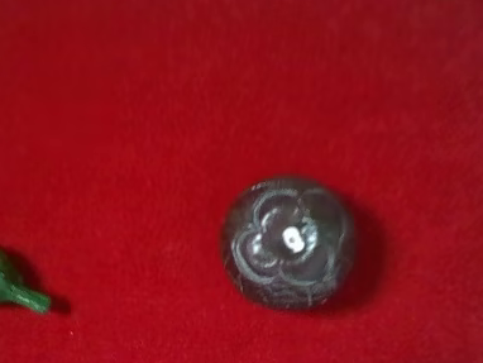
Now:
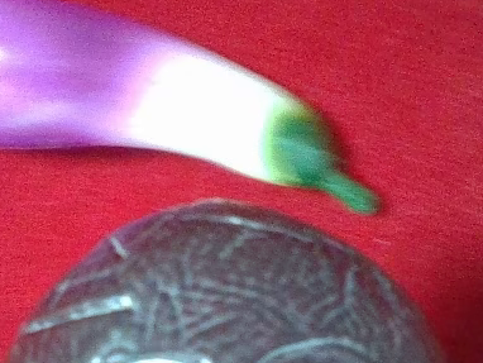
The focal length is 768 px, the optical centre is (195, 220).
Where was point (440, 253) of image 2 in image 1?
[116, 333]
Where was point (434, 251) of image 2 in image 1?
[112, 332]
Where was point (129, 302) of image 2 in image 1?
out of view
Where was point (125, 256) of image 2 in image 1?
out of view
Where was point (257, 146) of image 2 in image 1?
out of view
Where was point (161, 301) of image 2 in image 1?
out of view
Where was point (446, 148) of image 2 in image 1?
[101, 257]
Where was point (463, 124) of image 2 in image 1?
[107, 238]
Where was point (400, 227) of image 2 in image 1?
[83, 319]
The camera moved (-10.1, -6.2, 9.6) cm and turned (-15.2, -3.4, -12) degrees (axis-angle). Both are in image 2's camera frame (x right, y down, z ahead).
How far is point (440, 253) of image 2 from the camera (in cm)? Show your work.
Same point in image 1: (116, 333)
Lens distortion: small
Without the rotation = (116, 333) rotated by (15.2, 3.4, 12) degrees = (162, 115)
Shift in x = 162 − 440 = -278 px
Pixels from centre = 162 − 195 = -33 px
Depth = (focal length × move right − pixels from centre × move ahead) ÷ shift = (768 × (-10.1) − (-33) × 9.6) ÷ (-278) = (-7756.8 − (-316.8)) ÷ (-278) = -7440 ÷ (-278) = 26.8 cm
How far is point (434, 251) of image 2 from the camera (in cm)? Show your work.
Same point in image 1: (112, 332)
Lens distortion: small
Without the rotation = (112, 332) rotated by (15.2, 3.4, 12) degrees = (158, 114)
Shift in x = 158 − 434 = -276 px
Pixels from centre = 158 − 195 = -37 px
Depth = (focal length × move right − pixels from centre × move ahead) ÷ shift = (768 × (-10.1) − (-37) × 9.6) ÷ (-276) = (-7756.8 − (-355.2)) ÷ (-276) = -7401.6 ÷ (-276) = 26.8 cm
